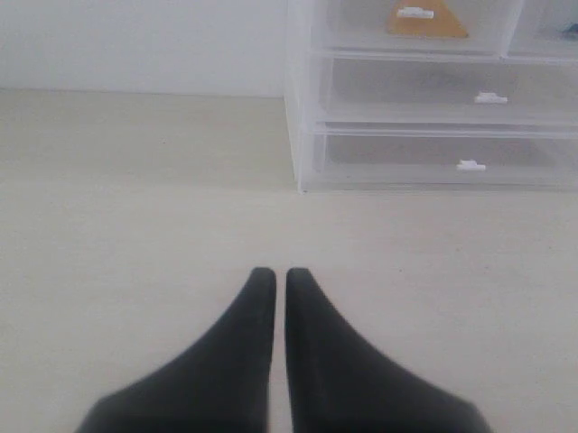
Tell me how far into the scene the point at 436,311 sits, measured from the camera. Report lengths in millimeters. 351
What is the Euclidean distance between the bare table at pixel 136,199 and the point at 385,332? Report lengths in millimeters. 271
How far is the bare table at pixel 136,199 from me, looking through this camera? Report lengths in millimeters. 448
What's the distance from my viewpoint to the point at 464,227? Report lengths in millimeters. 438
